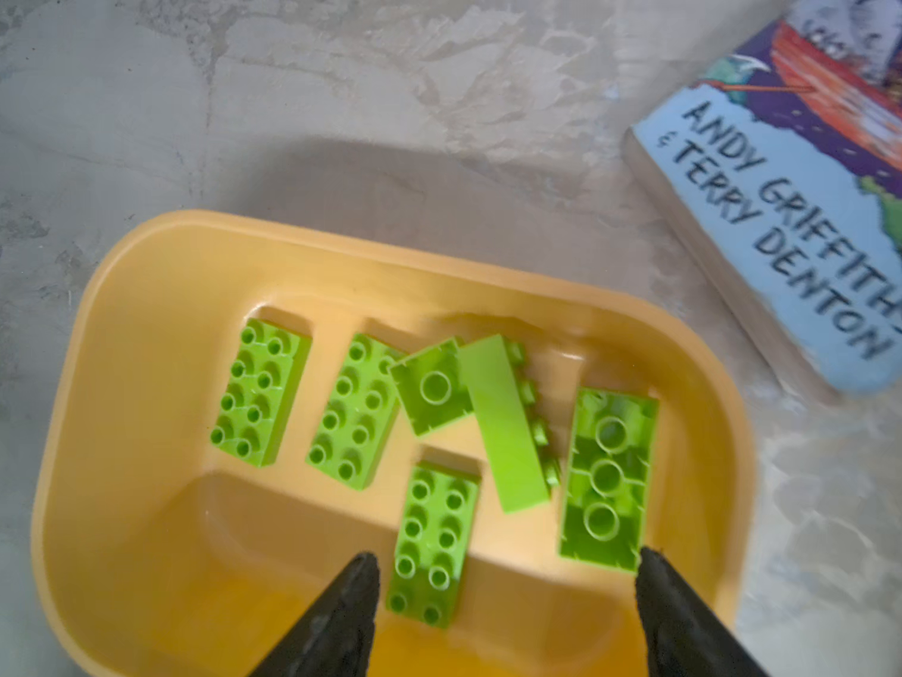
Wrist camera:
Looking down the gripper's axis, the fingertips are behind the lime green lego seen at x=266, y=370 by 11.0 cm.
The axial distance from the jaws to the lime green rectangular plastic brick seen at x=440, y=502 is 7.5 cm.
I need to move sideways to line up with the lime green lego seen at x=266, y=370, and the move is 12.1 cm to the left.
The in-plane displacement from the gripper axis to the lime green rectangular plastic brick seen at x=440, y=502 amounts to 3.2 cm to the left and 5.2 cm down.
